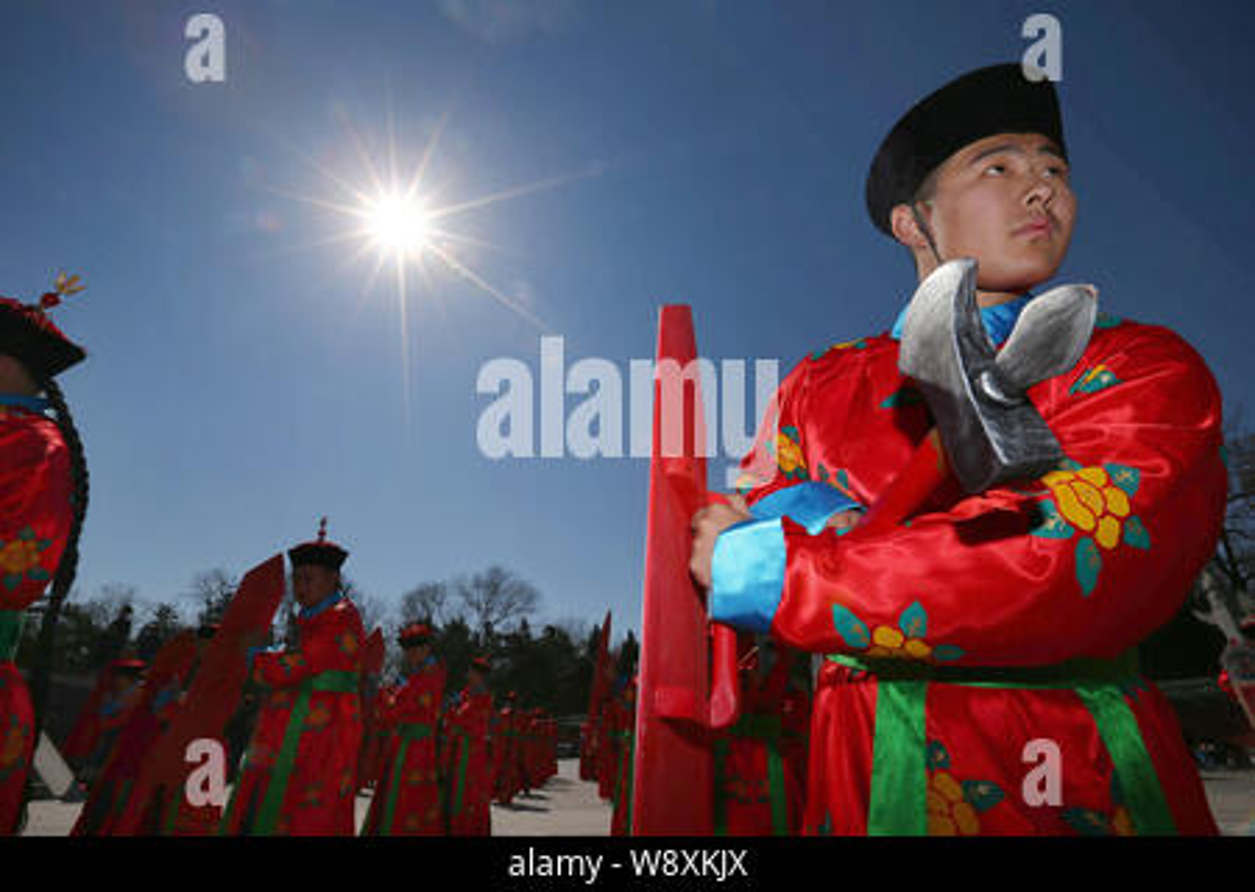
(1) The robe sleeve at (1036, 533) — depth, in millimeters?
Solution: The camera is 768 mm from the robe sleeve at (1036, 533).
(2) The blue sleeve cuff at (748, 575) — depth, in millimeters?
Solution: The camera is 822 mm from the blue sleeve cuff at (748, 575).
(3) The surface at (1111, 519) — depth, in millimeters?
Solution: The camera is 769 mm from the surface at (1111, 519).
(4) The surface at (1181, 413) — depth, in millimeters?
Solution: The camera is 845 mm from the surface at (1181, 413).
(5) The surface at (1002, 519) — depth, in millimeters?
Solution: The camera is 789 mm from the surface at (1002, 519).
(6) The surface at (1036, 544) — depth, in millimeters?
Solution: The camera is 763 mm from the surface at (1036, 544).
